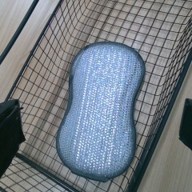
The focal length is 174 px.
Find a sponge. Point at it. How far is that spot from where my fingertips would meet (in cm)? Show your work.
Where the fingertips would meet: at (97, 105), depth ≈ 11.2 cm
Sponge: at (102, 116), depth ≈ 20.5 cm
Forward = object depth − fingertip depth = 20.5 − 11.2 = 9.3 cm
Right of the fingertips ≈ 1.4 cm
Down from the fingertips ≈ 1.8 cm
Straight-line distance = √(forward² + right² + down²) = √(9.3² + 1.4² + 1.8²) = 9.6 cm
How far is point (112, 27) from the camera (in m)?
0.250
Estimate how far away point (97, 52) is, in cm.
22.3
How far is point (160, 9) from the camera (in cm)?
24.0
